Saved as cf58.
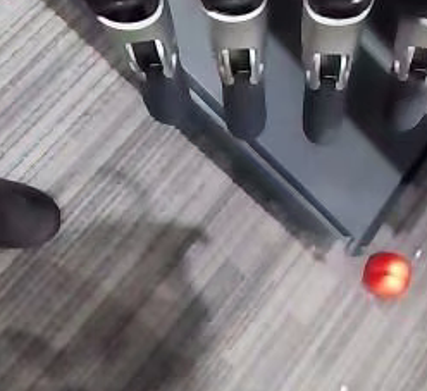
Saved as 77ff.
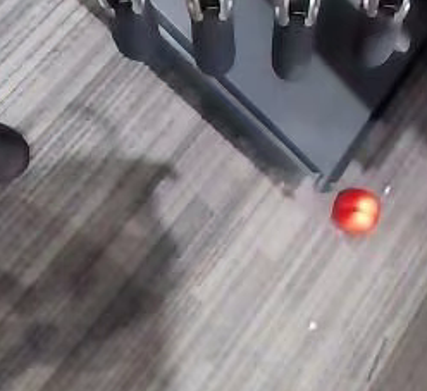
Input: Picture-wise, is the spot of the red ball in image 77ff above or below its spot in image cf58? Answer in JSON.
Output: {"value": "above"}
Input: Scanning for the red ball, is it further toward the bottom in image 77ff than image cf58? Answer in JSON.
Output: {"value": "no"}
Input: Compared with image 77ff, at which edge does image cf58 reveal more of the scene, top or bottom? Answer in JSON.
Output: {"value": "top"}
